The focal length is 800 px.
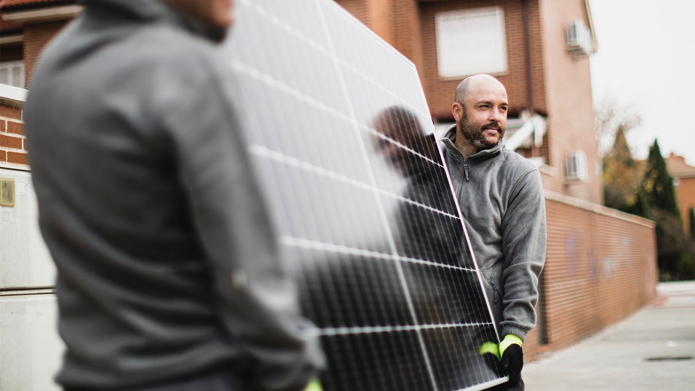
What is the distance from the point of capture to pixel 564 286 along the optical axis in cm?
1491

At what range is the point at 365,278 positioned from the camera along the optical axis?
2.13 metres

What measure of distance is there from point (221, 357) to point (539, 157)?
806 inches

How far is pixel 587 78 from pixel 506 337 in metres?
27.7

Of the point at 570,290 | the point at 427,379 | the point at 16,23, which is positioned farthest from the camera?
the point at 16,23

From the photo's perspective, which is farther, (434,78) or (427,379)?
(434,78)

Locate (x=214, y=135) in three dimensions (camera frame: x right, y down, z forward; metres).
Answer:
(-0.24, -0.11, 1.41)

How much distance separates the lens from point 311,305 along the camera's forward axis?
6.03 feet

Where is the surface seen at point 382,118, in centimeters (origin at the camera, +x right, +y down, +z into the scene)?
(12, -26, 271)

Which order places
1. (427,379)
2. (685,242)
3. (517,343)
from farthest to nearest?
1. (685,242)
2. (517,343)
3. (427,379)

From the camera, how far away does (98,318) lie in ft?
5.02

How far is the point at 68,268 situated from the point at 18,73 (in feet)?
70.4

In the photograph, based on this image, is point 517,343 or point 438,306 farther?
point 517,343

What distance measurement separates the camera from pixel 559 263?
14484 millimetres

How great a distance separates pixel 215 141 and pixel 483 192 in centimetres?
251

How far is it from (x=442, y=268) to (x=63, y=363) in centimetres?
146

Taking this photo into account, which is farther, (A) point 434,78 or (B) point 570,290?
(A) point 434,78

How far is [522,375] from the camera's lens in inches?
446

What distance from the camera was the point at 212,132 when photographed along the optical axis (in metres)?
1.41

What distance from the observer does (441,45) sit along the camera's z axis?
22062 millimetres

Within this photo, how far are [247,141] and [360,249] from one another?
0.75 m

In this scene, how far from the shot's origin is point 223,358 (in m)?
1.52

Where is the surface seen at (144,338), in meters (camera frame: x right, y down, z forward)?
(-0.38, 0.27, 1.48)
